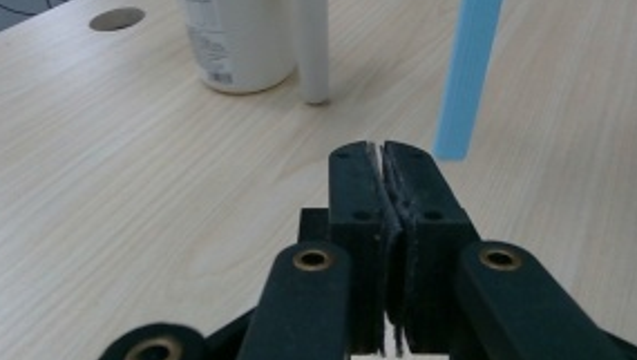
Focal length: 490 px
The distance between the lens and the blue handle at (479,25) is 6 in.
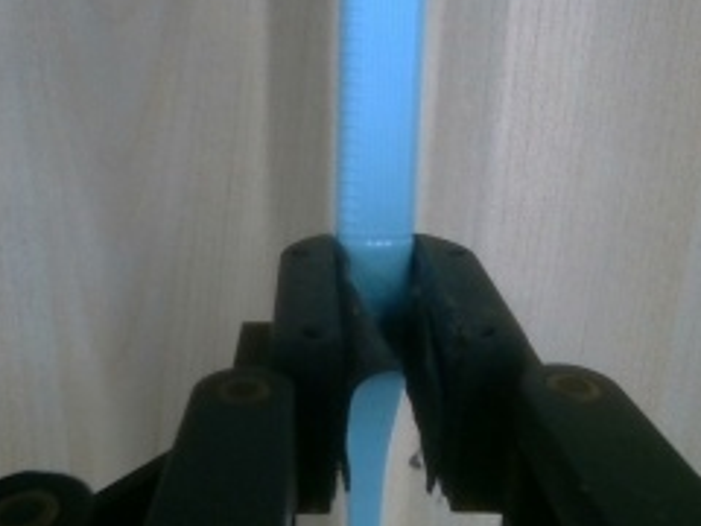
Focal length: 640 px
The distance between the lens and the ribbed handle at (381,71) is 3 in.
